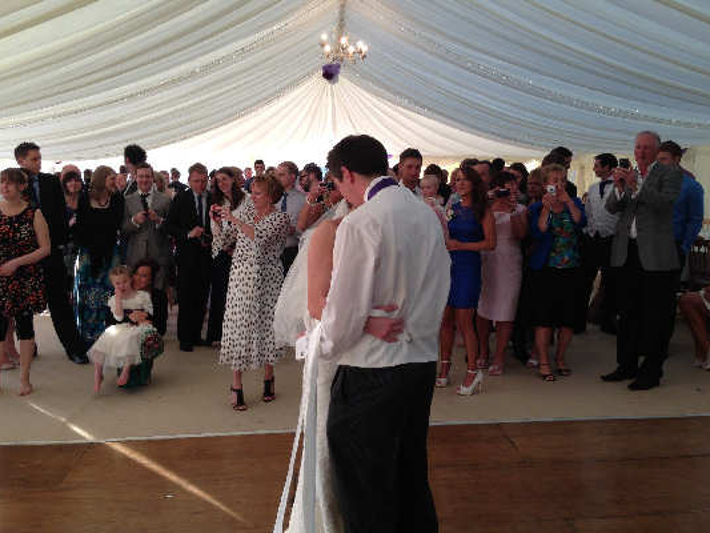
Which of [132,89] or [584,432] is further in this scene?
[132,89]

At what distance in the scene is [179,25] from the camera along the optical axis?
13.6 feet

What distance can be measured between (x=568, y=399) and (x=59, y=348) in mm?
4421

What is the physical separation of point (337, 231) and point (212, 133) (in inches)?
488

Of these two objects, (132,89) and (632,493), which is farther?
(132,89)

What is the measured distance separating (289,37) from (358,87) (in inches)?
189

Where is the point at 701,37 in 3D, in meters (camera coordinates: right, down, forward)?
(1.68, -1.11, 3.02)

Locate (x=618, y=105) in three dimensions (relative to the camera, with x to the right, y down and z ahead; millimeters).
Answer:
(2201, -1339, 5201)

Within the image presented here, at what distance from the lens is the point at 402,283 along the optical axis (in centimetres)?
180

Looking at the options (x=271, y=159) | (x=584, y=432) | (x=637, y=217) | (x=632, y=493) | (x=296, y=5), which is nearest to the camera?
(x=632, y=493)

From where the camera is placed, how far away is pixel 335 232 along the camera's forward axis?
200 cm

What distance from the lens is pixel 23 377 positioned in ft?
14.5

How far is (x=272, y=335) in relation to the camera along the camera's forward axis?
4.04m

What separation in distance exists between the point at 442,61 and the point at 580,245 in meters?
2.55

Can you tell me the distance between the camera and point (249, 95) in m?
8.40

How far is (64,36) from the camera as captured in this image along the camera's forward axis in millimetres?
3291

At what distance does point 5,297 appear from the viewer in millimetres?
4198

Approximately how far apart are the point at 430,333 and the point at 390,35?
5780mm

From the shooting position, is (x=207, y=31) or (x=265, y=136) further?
(x=265, y=136)

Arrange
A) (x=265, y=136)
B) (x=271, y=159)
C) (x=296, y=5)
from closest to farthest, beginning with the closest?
(x=296, y=5)
(x=265, y=136)
(x=271, y=159)

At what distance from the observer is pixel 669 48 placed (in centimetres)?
331

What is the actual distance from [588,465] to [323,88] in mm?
10178

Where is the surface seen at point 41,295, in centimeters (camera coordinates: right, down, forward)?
(-218, 20, 435)
